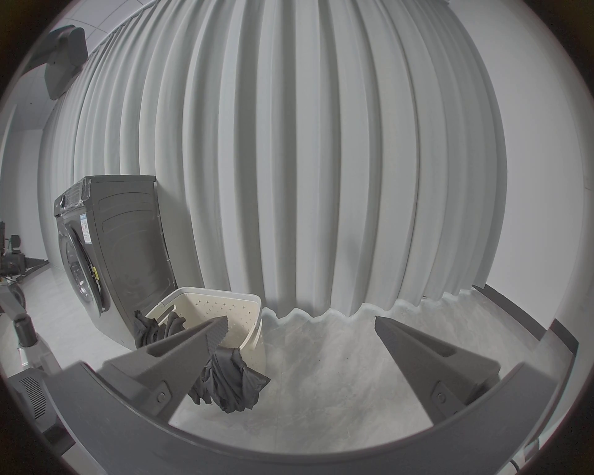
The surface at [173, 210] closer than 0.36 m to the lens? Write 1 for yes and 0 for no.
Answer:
0
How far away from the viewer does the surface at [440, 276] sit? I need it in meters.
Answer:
0.812 m
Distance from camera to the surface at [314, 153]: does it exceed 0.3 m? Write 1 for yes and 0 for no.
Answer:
1
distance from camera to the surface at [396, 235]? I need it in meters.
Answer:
0.745 m
